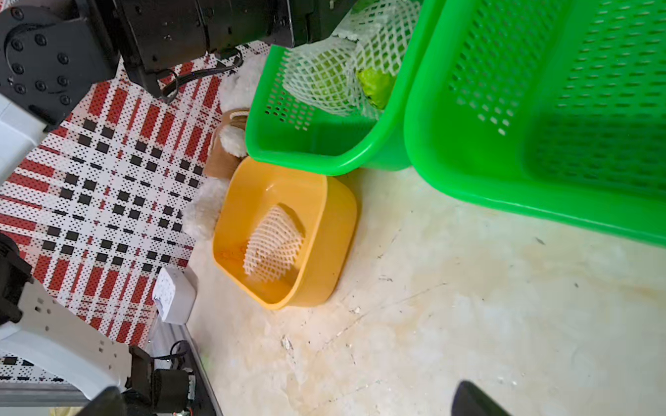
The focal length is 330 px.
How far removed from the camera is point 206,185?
536 mm

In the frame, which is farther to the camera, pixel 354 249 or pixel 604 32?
pixel 354 249

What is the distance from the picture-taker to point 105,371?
0.398 meters

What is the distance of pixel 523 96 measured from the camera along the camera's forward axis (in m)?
0.284

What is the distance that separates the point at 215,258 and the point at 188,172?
1.180 ft

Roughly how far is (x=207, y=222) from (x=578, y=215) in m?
0.447

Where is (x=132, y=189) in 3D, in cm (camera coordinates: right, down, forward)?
(-44.9, -3.9, 68.5)

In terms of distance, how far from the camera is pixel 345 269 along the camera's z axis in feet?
1.247

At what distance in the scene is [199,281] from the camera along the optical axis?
0.649 metres

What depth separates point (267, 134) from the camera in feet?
1.488

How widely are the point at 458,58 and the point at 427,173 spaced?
0.086 meters

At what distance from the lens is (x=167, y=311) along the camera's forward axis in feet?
2.008

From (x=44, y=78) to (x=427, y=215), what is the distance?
0.318 meters

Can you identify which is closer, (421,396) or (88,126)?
(421,396)

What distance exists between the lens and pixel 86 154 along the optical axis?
61.4 centimetres

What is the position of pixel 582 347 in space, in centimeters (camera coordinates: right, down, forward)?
(15.0, 8.1, 22.8)

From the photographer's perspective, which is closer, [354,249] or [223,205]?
[354,249]
